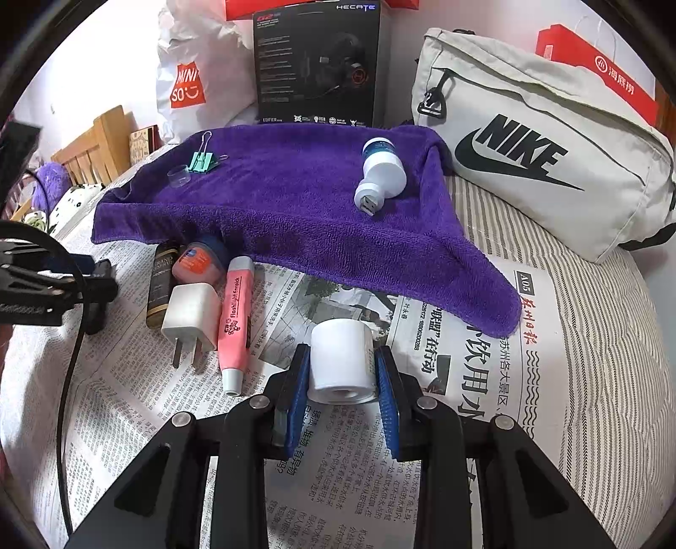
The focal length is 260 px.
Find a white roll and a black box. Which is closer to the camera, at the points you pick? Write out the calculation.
White roll: pixel (342, 359), depth ≈ 9.9 cm
Black box: pixel (315, 63), depth ≈ 28.6 cm
Compare the depths: 9.9 < 28.6
Closer: white roll
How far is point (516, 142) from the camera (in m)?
0.186
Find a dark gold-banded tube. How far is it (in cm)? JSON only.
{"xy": [161, 287], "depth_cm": 14.1}
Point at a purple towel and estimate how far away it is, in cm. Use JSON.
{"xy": [296, 203], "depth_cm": 20.9}
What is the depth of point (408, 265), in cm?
13.5
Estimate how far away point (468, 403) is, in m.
0.109
